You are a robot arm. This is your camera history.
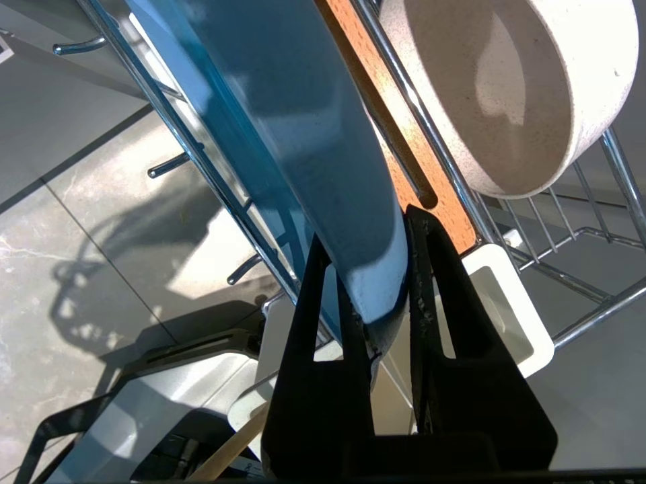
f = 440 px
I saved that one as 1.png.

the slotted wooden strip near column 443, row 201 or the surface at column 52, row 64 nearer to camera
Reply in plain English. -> The nearer one is the slotted wooden strip near column 443, row 201.
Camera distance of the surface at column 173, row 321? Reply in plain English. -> 82.2 cm.
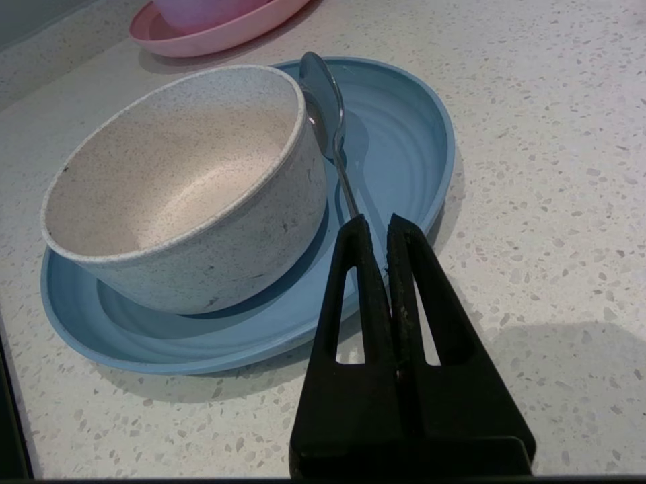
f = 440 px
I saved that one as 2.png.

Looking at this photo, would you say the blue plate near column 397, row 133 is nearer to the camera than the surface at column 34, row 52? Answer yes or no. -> Yes.
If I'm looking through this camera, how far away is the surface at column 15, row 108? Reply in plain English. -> Close to 45.3 cm.
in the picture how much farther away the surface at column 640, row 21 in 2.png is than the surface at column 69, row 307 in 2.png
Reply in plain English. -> Around 4.3 cm, I think.
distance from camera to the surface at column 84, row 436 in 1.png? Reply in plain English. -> Roughly 60.8 cm.
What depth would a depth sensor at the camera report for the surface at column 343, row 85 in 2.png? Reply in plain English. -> Maybe 25.1 cm.
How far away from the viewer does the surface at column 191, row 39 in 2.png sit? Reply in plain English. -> That's 35.7 cm.
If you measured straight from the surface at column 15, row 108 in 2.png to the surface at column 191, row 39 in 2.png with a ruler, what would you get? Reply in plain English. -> Estimated: 22.6 cm.
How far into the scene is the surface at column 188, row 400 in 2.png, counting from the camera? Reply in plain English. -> Approximately 16.7 cm.
